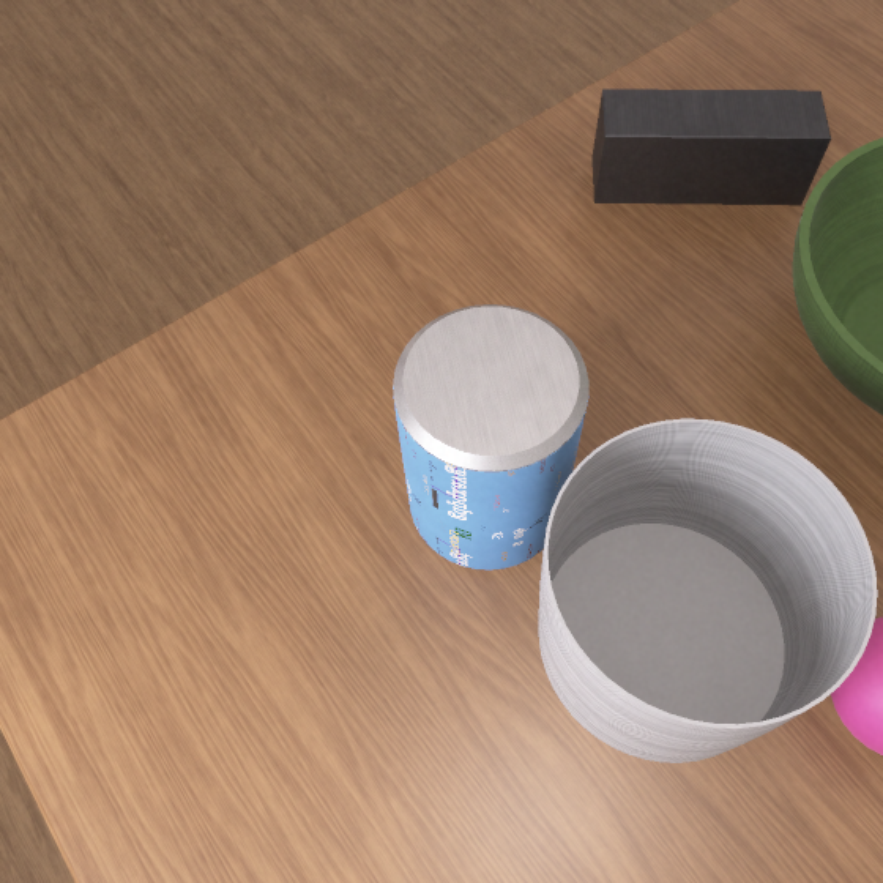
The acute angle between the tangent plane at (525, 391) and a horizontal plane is 0°.
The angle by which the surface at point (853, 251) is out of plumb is 43°.
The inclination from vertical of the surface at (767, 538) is 3°.
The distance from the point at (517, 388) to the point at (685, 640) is 14.6 centimetres.
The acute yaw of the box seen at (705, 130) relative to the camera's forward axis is 84°.
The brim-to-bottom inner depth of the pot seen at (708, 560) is 9.0 centimetres.
